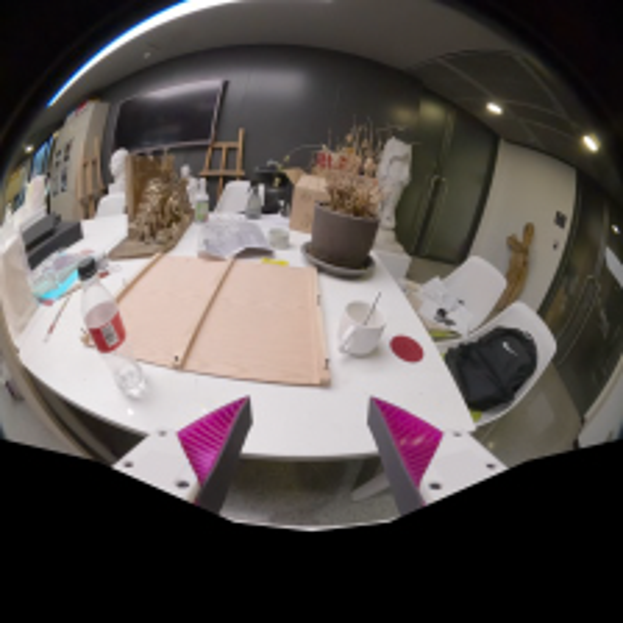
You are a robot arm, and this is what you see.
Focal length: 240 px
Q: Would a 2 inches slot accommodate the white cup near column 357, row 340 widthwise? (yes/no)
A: no
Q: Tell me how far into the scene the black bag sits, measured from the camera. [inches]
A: ~29.6 inches
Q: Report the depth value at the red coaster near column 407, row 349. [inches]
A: ~21.6 inches
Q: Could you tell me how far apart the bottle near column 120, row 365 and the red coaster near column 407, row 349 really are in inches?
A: ~23.0 inches
